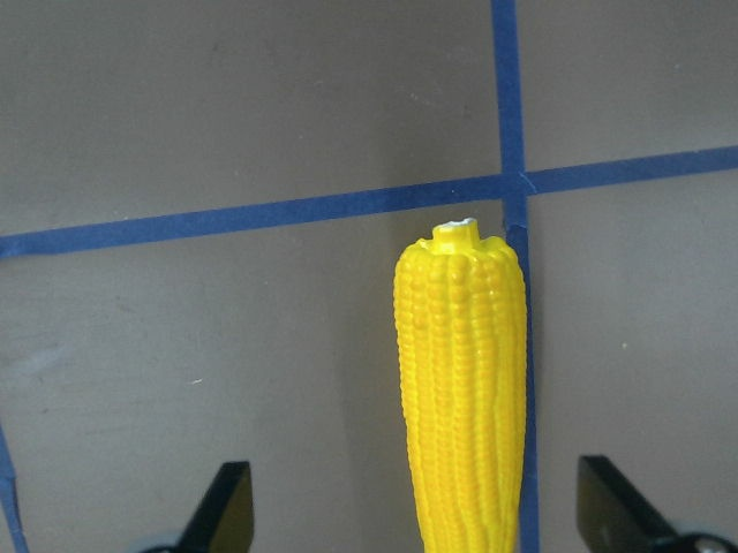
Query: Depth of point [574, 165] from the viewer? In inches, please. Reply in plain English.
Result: The estimated depth of point [574, 165] from the camera is 8.9 inches.
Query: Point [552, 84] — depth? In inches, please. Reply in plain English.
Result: Looking through the camera, point [552, 84] is about 8.6 inches away.
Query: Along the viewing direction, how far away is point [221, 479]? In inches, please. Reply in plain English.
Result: The distance from the camera to point [221, 479] is 5.3 inches.
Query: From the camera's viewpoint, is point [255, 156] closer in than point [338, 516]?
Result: yes
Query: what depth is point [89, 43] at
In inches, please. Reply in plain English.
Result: The distance between the lens and point [89, 43] is 7.9 inches.
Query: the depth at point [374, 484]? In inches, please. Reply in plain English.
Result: The estimated depth of point [374, 484] from the camera is 10.0 inches.
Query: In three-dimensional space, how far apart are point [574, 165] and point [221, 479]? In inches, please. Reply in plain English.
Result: Measured in 3D, the distance from point [574, 165] to point [221, 479] is 7.2 inches.
